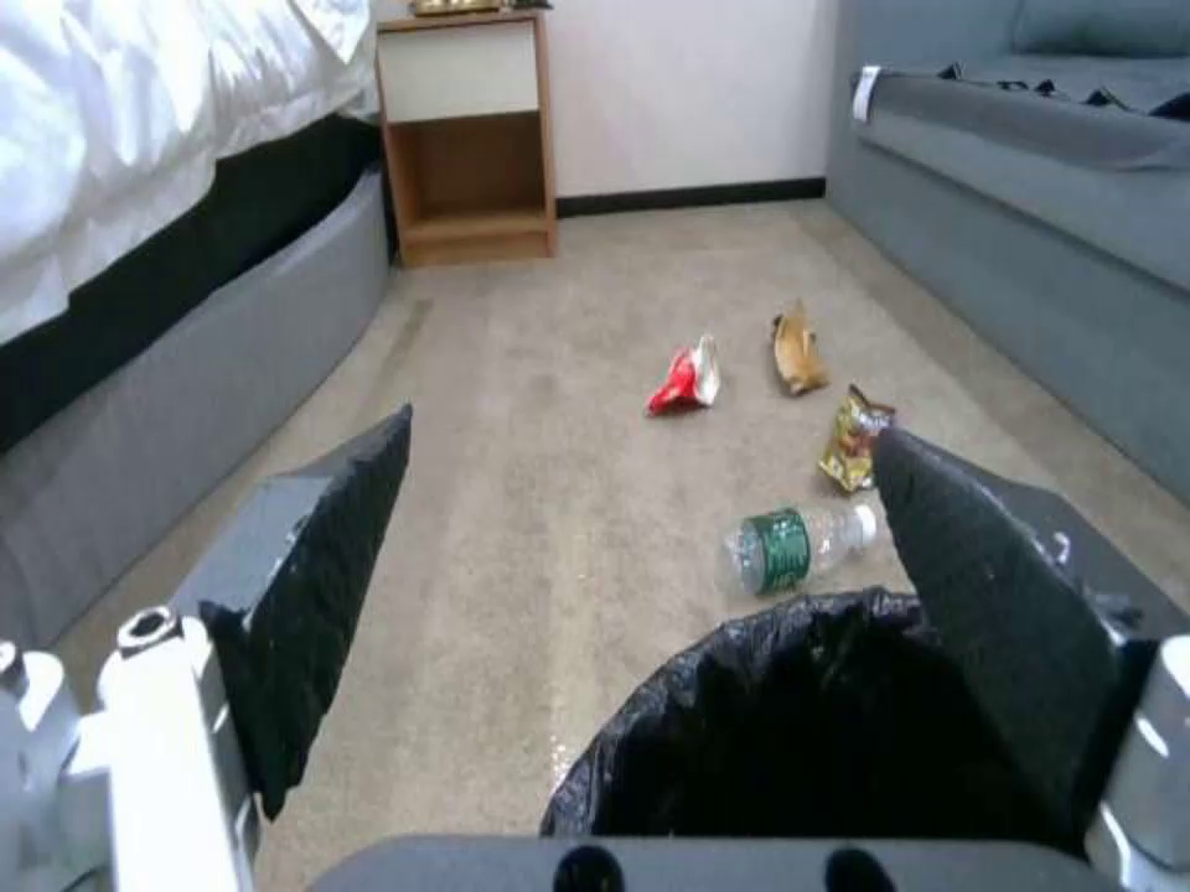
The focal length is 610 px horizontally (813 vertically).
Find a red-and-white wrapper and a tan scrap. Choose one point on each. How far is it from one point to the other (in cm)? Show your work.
Red-and-white wrapper: pixel (683, 379), depth ≈ 93.8 cm
Tan scrap: pixel (797, 351), depth ≈ 100.9 cm
Gap in the image plane ≈ 20.5 cm
Depth gap = 100.9 − 93.8 = 7.1 cm
Total distance = √(gap in the image plane² + depth gap²) = √(20.5² + 7.1²) = 21.7 cm
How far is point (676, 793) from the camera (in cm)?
22.3
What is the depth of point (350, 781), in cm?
52.2
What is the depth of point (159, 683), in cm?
7.4
